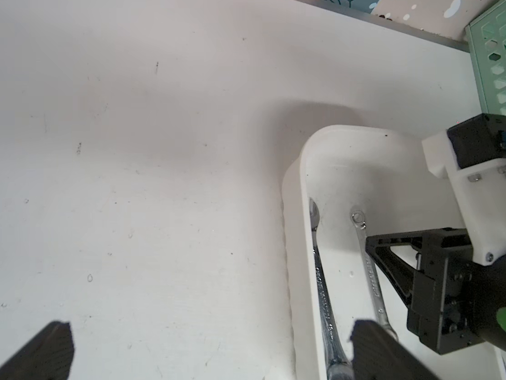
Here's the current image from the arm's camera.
> Is the wrench at pixel column 341, row 374 on the left or right of the gripper as seen in the photo?
Right
> depth of the wrench at pixel column 341, row 374
Give it in cm.
Around 27.8 cm
